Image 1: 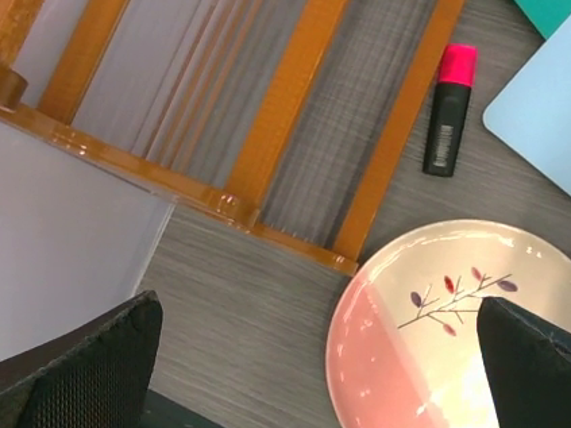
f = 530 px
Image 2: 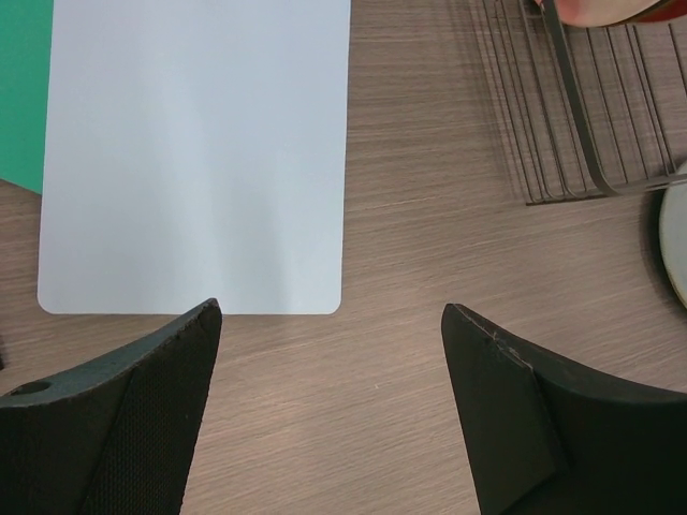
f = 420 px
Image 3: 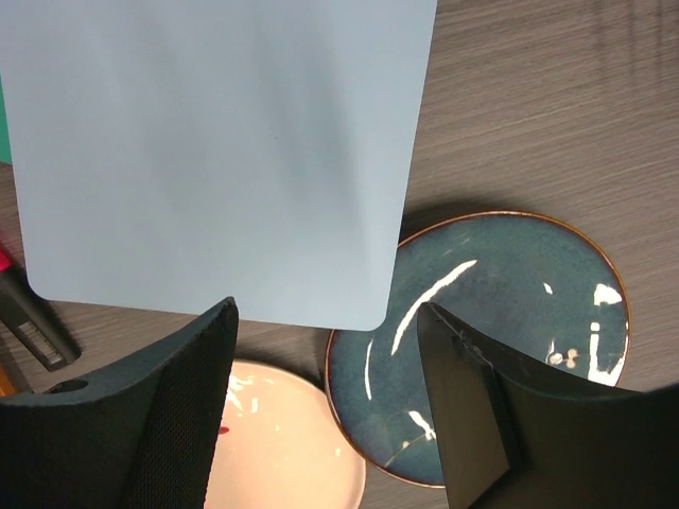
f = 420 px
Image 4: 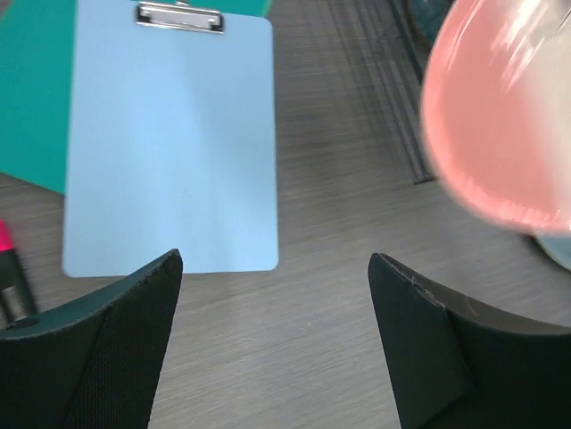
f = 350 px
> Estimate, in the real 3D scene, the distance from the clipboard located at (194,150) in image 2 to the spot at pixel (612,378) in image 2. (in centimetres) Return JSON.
{"value_cm": 31}
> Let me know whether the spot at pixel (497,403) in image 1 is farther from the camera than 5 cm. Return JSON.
{"value": true}
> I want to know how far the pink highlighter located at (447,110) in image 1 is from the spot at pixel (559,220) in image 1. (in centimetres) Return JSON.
{"value_cm": 12}
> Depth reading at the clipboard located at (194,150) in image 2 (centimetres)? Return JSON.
{"value_cm": 32}
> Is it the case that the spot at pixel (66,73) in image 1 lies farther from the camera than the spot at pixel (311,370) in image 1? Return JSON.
{"value": false}
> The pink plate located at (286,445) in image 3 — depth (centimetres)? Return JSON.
{"value_cm": 31}
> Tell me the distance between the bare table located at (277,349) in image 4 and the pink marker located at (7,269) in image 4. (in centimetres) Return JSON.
{"value_cm": 28}
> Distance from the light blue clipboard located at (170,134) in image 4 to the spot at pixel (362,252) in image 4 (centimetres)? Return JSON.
{"value_cm": 27}
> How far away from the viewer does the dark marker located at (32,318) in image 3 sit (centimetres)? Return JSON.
{"value_cm": 26}
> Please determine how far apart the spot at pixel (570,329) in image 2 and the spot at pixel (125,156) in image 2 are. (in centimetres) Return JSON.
{"value_cm": 44}
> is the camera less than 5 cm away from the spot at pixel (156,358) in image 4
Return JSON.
{"value": false}
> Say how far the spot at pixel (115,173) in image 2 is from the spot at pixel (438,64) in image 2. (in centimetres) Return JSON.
{"value_cm": 31}
